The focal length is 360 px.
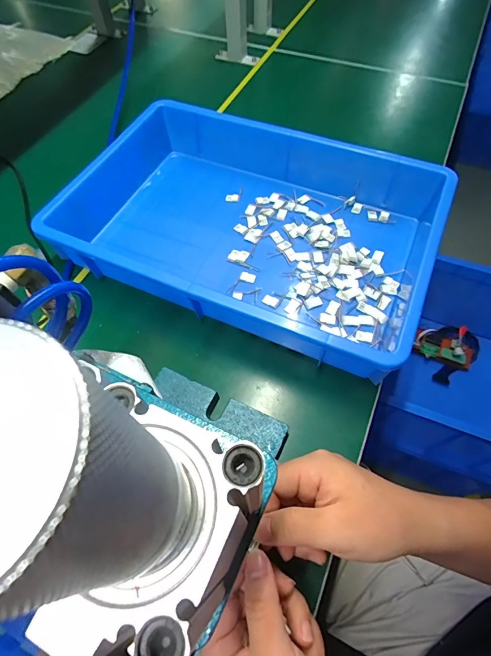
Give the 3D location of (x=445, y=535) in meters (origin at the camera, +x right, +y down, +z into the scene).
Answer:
(0.139, 0.143, 0.251)

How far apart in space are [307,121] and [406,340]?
917 millimetres

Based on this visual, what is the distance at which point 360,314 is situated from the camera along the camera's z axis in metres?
0.425

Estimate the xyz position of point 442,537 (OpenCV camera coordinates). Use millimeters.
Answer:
(136, 144, 249)

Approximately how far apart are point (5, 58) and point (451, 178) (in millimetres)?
909

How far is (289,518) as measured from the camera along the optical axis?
0.800ft

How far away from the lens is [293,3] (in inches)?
49.21

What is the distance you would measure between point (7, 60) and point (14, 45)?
5.4cm

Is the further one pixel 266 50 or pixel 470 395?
pixel 470 395

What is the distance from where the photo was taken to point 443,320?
99.9 cm

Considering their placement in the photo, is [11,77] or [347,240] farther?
[11,77]

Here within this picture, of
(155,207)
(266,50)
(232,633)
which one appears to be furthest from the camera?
(266,50)

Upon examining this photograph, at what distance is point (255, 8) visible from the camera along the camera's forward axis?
2.503 feet

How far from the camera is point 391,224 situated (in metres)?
0.496

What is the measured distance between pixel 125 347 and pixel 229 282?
0.148 meters

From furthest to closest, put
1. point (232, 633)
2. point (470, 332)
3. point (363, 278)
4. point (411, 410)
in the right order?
point (470, 332) → point (411, 410) → point (363, 278) → point (232, 633)

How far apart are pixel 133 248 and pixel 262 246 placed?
17.5 cm

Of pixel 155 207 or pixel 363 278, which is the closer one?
pixel 363 278

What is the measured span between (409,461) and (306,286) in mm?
654

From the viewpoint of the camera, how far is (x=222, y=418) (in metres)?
0.362

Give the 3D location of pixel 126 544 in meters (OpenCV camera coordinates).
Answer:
(-0.021, 0.037, 0.063)

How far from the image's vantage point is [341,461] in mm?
263

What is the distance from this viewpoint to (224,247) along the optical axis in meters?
0.483
